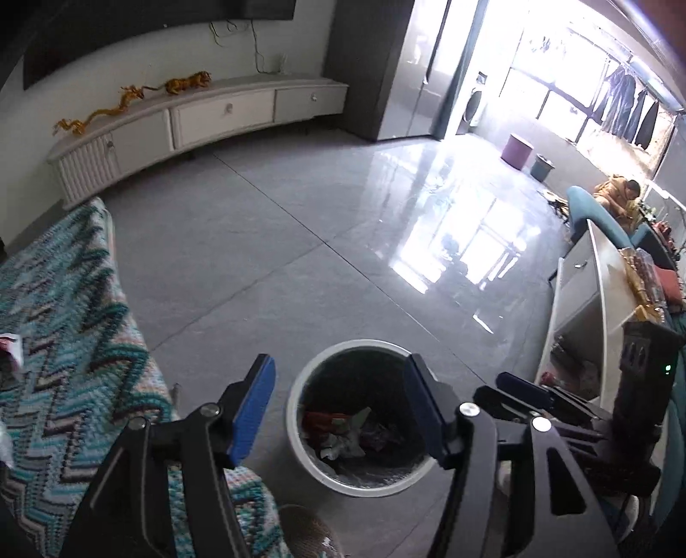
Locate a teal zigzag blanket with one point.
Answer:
(64, 309)

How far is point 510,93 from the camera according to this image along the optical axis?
7.130ft

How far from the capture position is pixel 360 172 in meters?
1.319

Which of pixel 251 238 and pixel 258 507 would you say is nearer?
pixel 258 507

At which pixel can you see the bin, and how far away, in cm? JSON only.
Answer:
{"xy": [325, 477], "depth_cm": 28.2}

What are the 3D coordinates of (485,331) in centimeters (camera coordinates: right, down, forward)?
(52.1, 15.1, 83.2)

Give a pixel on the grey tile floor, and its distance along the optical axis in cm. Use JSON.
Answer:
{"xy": [299, 223], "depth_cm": 97.3}

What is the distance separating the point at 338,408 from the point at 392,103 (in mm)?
1753

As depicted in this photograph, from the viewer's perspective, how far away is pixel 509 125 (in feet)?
8.075

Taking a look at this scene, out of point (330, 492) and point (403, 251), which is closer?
point (330, 492)

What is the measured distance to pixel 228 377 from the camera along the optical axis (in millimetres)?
591

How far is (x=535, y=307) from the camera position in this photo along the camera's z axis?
973 mm

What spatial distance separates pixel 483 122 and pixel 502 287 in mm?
3105

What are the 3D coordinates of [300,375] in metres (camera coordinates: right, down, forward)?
(-0.057, 0.126, 0.369)

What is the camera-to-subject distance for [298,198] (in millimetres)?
1076

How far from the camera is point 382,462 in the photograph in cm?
40.0

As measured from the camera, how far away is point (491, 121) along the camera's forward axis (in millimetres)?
2603

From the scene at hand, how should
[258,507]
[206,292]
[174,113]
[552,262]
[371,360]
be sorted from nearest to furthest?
[258,507]
[371,360]
[206,292]
[174,113]
[552,262]

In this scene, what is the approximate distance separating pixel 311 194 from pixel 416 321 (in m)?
0.705

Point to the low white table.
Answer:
[600,283]

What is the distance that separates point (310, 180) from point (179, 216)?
0.623 meters
